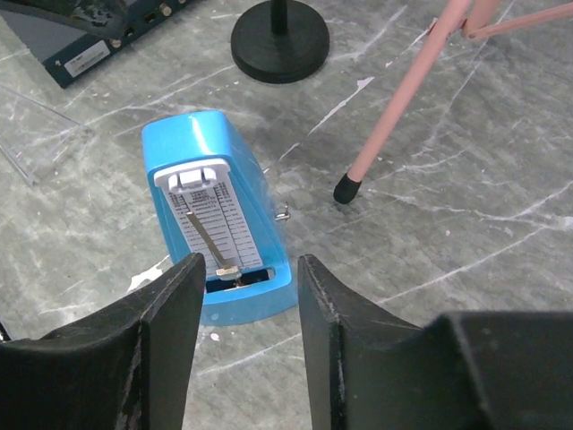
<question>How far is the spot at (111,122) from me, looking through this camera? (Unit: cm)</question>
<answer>40.4 cm from the camera.</answer>
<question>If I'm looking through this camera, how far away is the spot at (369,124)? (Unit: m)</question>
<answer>Estimated at 0.400 m.</answer>
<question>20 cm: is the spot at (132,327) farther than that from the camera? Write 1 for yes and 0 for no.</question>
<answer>0</answer>
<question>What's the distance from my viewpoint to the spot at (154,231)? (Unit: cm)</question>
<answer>Looks like 36.1 cm.</answer>
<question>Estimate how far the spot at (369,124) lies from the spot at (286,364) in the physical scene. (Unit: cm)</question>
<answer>Somewhere around 24.4 cm.</answer>
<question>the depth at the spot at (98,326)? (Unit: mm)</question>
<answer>Roughly 78 mm.</answer>
